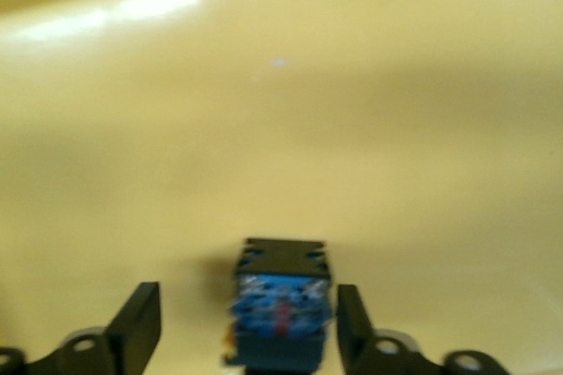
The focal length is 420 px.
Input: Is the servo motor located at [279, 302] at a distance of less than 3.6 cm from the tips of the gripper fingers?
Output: yes
